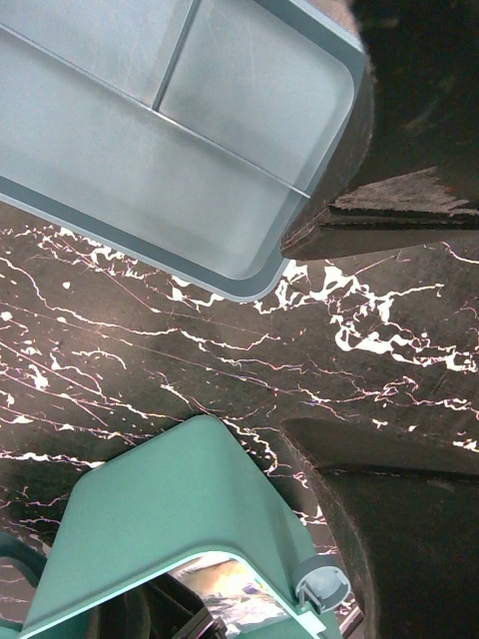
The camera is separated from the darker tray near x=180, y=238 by 256 mm.
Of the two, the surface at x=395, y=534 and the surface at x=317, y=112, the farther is the surface at x=317, y=112.
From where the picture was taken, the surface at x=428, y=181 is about 71 mm away.
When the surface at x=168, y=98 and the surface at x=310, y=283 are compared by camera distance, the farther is the surface at x=310, y=283.
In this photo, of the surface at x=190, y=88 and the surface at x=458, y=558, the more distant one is the surface at x=190, y=88.
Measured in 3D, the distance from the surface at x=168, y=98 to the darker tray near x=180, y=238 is 81 mm.
